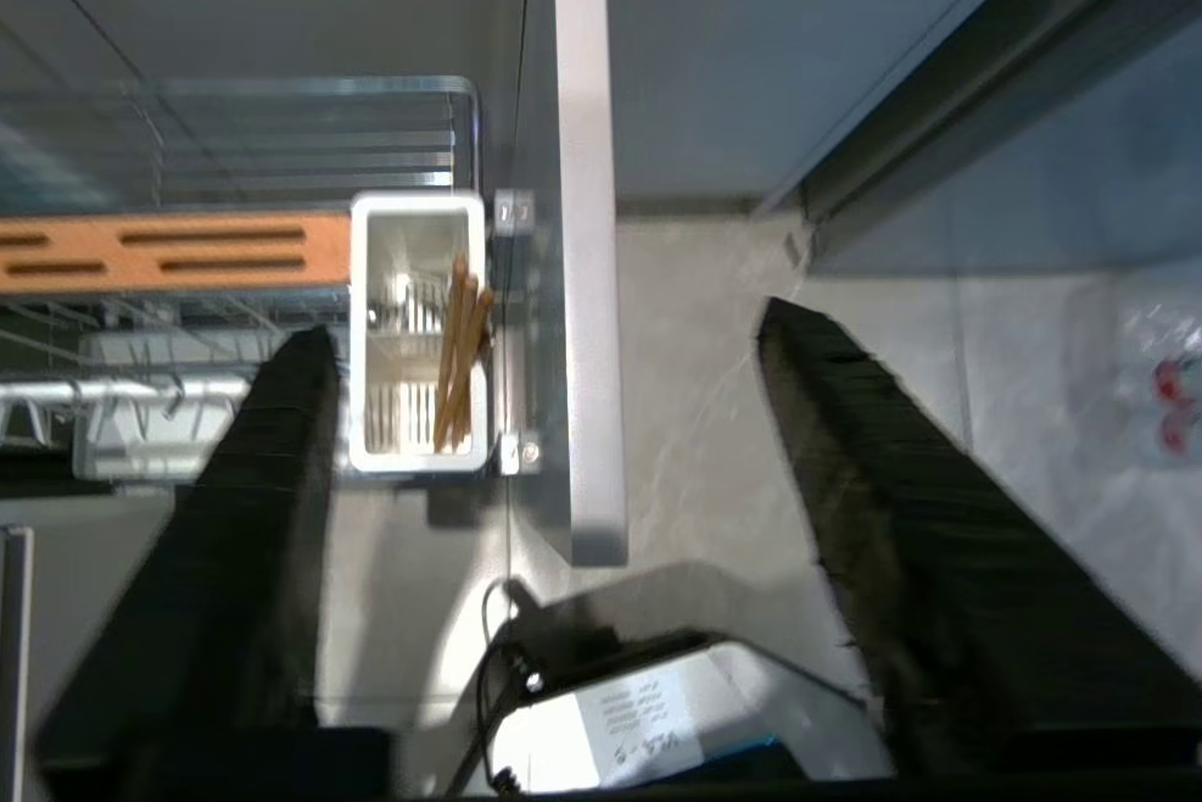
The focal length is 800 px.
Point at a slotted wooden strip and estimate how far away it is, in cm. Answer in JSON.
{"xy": [140, 251], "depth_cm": 46.4}
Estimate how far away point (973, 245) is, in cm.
88.8
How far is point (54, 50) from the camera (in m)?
0.613
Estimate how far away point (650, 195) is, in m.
0.942
